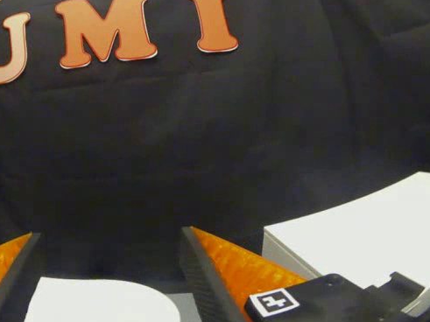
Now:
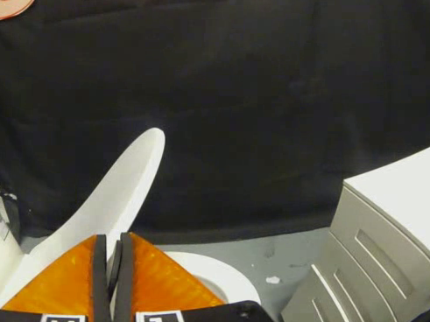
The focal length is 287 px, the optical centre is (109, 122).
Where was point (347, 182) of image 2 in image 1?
[266, 229]
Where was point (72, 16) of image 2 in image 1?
[53, 87]
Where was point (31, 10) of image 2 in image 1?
[20, 78]
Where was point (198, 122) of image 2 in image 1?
[160, 184]
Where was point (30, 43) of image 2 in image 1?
[18, 107]
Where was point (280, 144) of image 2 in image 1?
[241, 204]
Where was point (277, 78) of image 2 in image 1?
[235, 142]
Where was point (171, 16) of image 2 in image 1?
[137, 88]
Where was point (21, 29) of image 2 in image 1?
[11, 95]
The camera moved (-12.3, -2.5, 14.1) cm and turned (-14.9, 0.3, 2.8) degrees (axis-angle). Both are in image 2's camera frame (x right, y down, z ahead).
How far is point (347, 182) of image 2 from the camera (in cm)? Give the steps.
Match in image 1: (266, 229)
Lens distortion: too large to triangulate
Depth ≈ 41.8 cm
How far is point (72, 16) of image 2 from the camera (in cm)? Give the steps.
Match in image 1: (53, 87)
Lens distortion: too large to triangulate
Depth ≈ 100.4 cm
